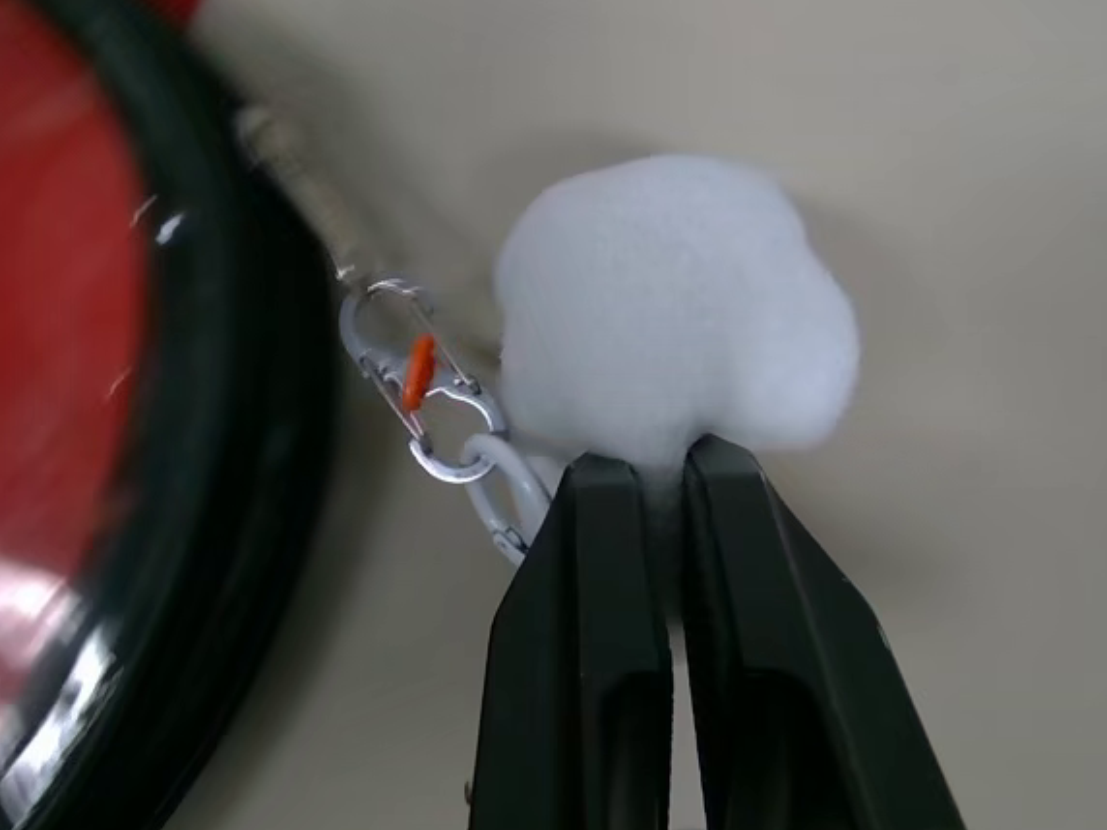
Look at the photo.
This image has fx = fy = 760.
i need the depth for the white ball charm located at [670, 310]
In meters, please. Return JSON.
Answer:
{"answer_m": 0.09}
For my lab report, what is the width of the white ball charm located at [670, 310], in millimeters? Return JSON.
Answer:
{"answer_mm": 44}
